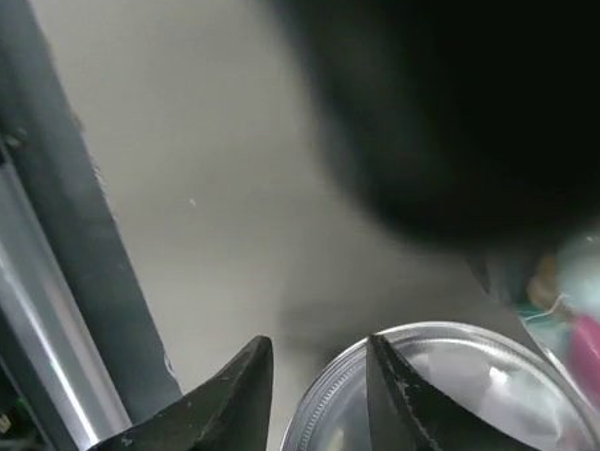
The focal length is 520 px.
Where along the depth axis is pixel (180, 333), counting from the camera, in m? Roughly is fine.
approx. 0.17 meters

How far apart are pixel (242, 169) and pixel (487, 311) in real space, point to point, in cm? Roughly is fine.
approx. 8 centimeters

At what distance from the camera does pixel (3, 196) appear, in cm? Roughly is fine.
approx. 17 centimeters

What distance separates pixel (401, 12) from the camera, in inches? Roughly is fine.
approx. 5 inches

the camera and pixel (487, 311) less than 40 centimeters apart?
yes

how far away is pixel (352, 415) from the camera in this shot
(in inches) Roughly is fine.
approx. 7 inches

